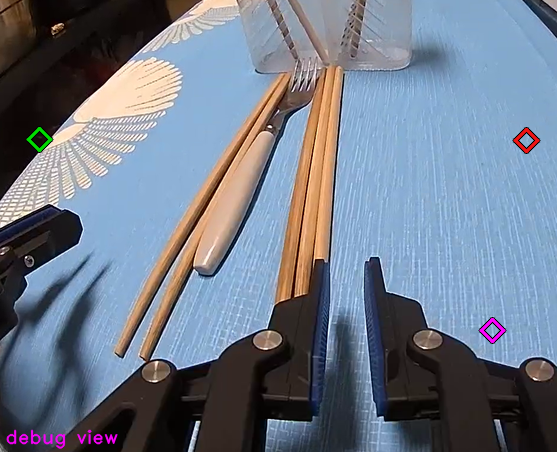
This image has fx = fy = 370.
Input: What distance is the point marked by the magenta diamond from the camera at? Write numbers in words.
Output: Twelve centimetres
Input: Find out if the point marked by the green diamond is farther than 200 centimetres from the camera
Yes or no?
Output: No
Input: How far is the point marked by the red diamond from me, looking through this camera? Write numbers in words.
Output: Eighteen centimetres
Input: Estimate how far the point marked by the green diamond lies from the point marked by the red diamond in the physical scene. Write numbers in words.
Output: Eighty-five centimetres
